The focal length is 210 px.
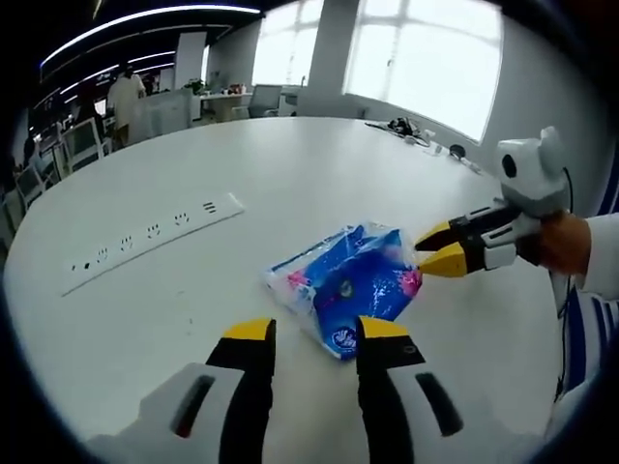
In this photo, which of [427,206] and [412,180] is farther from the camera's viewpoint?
[412,180]

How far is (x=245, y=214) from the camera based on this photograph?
245 millimetres

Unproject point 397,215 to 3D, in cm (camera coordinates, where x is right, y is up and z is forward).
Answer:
(12.9, 2.4, 30.3)

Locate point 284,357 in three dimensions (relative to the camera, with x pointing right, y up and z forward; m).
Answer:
(-0.023, -0.092, 0.126)

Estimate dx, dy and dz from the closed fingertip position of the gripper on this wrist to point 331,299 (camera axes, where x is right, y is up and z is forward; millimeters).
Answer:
(14, -3, 27)

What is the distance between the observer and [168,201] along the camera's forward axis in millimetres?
239

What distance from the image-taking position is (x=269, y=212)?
25.6 cm

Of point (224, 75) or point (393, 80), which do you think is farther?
point (224, 75)

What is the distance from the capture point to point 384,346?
0.256 ft

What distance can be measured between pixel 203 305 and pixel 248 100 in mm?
3277

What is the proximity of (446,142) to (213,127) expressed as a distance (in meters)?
1.999

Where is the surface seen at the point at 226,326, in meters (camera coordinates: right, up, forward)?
(-0.070, -0.075, 0.135)

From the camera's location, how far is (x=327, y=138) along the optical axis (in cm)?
59.9

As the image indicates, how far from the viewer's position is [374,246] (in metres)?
0.191

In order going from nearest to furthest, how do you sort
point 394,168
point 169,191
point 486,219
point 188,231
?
1. point 486,219
2. point 188,231
3. point 169,191
4. point 394,168

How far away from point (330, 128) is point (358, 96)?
1.793 metres

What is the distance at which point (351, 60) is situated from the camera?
1.848m

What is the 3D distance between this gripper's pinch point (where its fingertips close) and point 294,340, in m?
0.039

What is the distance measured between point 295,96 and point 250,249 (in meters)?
2.696

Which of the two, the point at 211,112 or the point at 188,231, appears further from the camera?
the point at 211,112

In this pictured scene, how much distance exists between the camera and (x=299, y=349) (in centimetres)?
13.3

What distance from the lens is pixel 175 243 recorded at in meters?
0.187

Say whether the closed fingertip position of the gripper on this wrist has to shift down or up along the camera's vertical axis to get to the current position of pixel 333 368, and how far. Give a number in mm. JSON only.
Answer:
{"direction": "down", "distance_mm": 51}

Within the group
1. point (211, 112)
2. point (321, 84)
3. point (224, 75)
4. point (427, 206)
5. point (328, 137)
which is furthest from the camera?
point (211, 112)

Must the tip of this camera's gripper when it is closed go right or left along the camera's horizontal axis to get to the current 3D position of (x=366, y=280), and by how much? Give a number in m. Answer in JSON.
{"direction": "right", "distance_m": 0.049}

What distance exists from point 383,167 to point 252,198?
340 mm

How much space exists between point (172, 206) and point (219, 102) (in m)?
3.122
